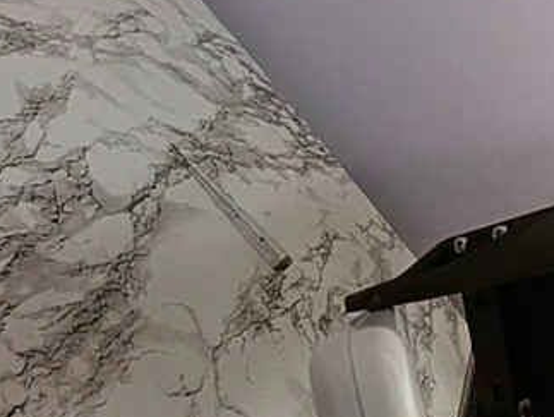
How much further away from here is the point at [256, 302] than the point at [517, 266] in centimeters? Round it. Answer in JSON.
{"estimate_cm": 23}
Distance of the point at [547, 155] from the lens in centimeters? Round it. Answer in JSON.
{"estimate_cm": 67}
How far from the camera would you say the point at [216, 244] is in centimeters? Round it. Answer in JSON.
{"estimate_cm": 41}
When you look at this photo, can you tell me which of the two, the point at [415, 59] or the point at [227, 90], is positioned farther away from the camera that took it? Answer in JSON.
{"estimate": "point at [415, 59]"}
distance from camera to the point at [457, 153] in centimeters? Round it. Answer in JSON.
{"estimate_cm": 71}
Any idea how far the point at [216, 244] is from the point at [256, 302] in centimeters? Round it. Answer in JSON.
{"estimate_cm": 5}
